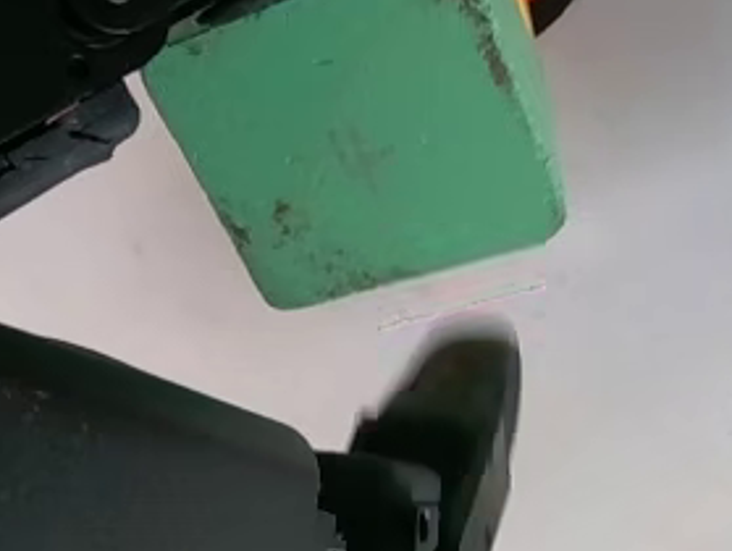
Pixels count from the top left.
Judge whether pixel column 659, row 324 lies more than 20 centimetres away from the camera. (yes/no) Answer: yes
How far from pixel column 651, row 394 is pixel column 675, row 484? Measure in centimeters. Answer: roughly 4.3 centimetres
Give the depth of pixel column 651, row 394 relative to the camera. Measure in centimeters. Answer: roughly 36.7 centimetres
Report the point-to-point distance between pixel column 646, row 9 and pixel column 316, row 387. Measure in centimeters. Answer: roughly 17.4 centimetres
